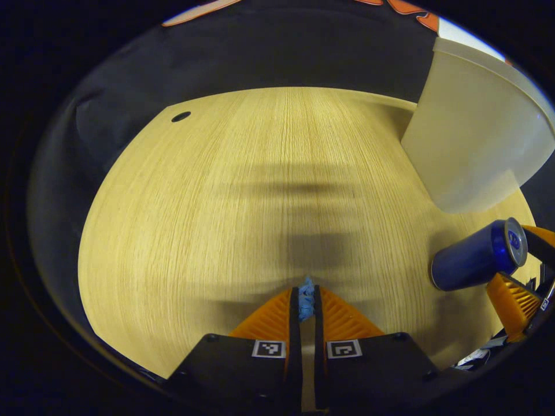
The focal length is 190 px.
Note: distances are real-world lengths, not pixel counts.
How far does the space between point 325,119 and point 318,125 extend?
0.03 m

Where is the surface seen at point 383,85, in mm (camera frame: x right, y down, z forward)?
(268, -384, 334)

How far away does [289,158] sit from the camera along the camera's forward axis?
243mm

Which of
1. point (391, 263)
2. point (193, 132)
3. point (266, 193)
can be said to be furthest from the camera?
point (193, 132)

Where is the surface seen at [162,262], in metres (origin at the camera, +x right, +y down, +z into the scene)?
(-0.138, 0.070, 0.178)

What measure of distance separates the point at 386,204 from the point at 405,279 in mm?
101

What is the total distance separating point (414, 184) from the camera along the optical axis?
0.20 meters

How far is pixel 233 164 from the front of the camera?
0.814 ft

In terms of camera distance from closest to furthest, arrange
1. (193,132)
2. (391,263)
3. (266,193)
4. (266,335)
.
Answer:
1. (266,335)
2. (391,263)
3. (266,193)
4. (193,132)

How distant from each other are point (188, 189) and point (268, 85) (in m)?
0.36

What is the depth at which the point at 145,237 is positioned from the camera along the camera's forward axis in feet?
0.65

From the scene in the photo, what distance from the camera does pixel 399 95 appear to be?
33.6cm

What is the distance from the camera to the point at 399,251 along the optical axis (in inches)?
6.31

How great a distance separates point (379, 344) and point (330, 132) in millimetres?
302

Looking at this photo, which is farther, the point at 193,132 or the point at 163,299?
the point at 193,132

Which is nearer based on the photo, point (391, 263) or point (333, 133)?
point (391, 263)

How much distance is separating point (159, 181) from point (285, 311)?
0.27 meters

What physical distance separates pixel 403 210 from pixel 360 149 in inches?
4.70

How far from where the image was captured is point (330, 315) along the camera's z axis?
0.08 m

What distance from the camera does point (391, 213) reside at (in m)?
0.18

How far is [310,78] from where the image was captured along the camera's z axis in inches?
13.66

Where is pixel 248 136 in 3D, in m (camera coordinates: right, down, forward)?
(-0.050, -0.131, 0.280)

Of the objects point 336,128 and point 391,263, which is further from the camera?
point 336,128
